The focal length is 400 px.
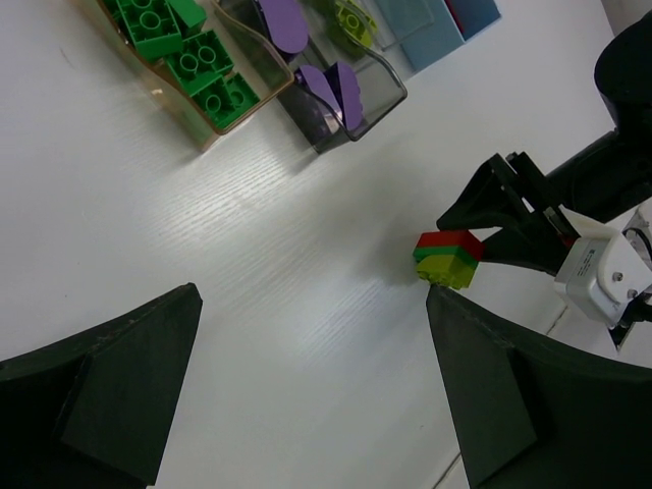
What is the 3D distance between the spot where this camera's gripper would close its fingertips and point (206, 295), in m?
0.20

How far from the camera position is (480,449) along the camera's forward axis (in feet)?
0.33

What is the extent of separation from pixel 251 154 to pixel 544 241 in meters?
0.25

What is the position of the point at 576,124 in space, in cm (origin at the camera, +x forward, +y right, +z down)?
(59.5, 37.1, -18.1)

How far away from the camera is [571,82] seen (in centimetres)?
59.5

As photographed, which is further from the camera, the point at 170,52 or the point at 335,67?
the point at 335,67

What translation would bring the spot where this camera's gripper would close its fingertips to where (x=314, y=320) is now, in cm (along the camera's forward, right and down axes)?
(22.0, -0.8, 5.1)

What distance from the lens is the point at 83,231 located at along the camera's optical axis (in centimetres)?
28.6

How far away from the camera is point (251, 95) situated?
0.34 m

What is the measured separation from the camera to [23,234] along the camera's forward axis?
0.884 ft

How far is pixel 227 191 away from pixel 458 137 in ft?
0.94

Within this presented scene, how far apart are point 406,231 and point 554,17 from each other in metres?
0.44

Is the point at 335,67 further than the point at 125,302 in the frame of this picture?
Yes

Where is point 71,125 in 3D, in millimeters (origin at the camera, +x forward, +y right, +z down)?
(286, -187, -86)

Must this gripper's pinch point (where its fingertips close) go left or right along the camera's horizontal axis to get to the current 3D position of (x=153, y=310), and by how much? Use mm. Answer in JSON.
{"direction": "left", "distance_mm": 44}

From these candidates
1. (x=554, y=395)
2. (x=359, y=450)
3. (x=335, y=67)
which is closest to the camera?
(x=554, y=395)

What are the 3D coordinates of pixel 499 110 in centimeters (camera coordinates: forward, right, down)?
(51.2, 21.9, -17.4)

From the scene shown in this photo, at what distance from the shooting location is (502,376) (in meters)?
0.09

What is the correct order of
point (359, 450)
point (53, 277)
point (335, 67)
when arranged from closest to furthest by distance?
point (53, 277)
point (335, 67)
point (359, 450)

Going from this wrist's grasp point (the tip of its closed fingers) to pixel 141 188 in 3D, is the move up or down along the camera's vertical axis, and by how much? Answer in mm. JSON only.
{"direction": "up", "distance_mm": 62}

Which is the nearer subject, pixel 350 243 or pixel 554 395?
pixel 554 395

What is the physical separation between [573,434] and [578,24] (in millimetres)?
751

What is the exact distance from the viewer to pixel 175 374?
12.8 cm

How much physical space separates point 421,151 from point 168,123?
26.3cm

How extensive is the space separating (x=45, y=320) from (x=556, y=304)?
1.895ft

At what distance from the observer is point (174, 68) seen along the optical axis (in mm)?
303

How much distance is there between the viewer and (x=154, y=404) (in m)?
0.11
